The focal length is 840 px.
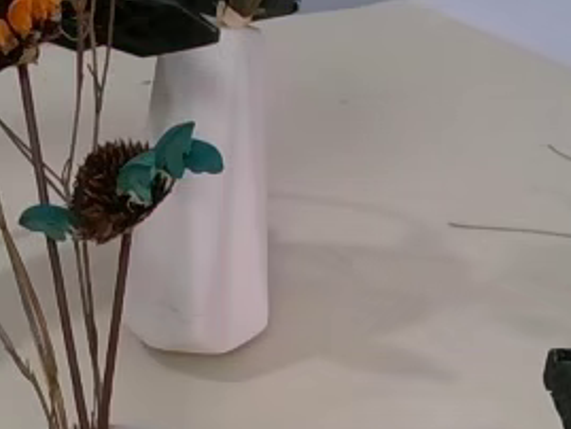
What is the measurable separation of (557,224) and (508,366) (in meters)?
0.169

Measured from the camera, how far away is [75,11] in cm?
23.5

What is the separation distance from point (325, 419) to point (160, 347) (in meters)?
0.085

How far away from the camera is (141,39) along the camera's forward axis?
32.0 cm

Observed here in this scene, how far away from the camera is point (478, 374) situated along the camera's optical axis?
0.414 metres

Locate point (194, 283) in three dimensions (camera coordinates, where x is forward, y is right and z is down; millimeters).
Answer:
(366, -40, 30)

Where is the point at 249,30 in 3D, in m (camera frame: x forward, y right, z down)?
(0.348, -0.015, -0.073)

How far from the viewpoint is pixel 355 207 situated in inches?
22.14

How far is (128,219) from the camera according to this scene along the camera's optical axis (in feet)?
0.642

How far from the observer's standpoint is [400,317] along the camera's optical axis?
0.451 meters

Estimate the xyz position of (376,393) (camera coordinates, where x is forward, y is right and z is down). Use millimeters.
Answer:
(394, 43, 85)

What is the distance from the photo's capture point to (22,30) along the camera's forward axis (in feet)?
0.673

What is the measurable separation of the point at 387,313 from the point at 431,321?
0.024 meters

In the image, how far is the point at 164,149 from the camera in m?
0.198

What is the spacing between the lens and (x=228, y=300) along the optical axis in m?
0.375
